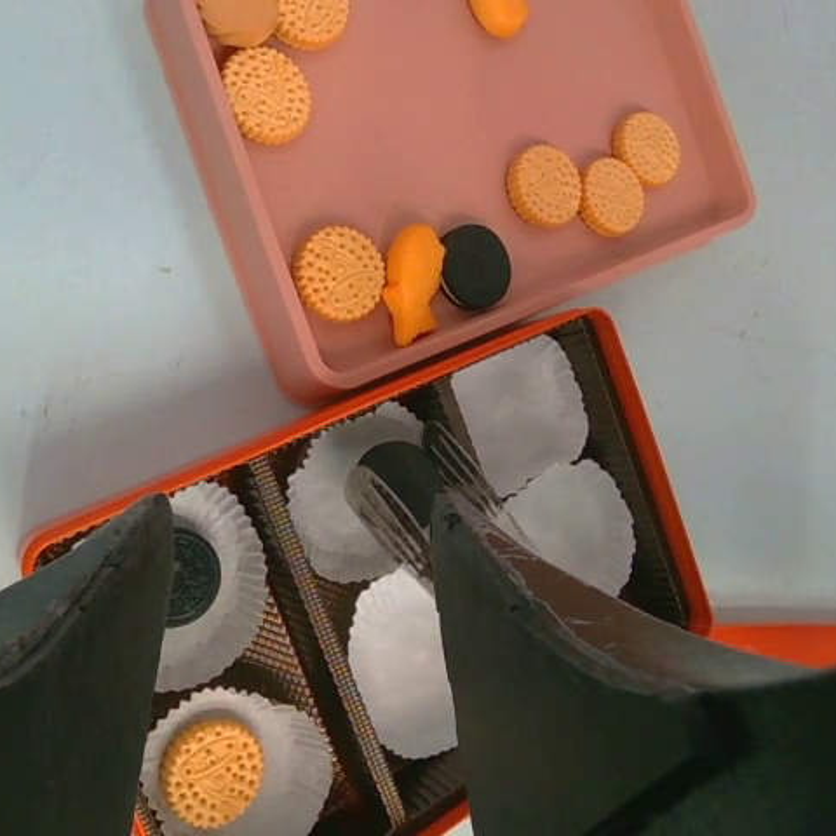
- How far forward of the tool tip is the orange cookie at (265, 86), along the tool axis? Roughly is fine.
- Around 11 inches forward.
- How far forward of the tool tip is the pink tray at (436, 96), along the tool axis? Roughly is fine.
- Around 13 inches forward.
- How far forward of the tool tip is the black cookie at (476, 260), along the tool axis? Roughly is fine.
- Around 10 inches forward.
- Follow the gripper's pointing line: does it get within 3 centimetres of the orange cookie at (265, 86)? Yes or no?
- no
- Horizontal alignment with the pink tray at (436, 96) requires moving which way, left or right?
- Confirmed: right.
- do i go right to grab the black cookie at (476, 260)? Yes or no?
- yes
